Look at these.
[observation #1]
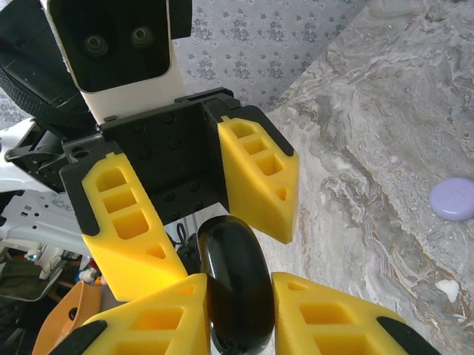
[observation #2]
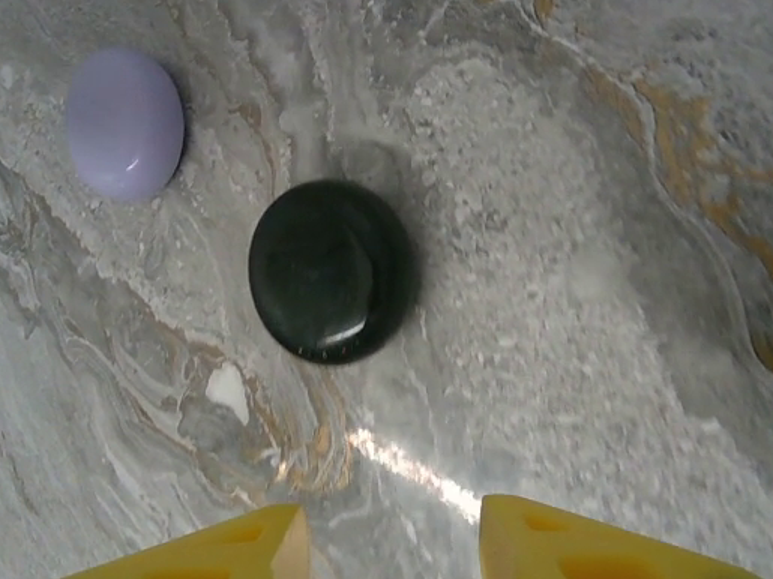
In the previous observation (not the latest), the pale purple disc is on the right.
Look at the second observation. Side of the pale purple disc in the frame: left.
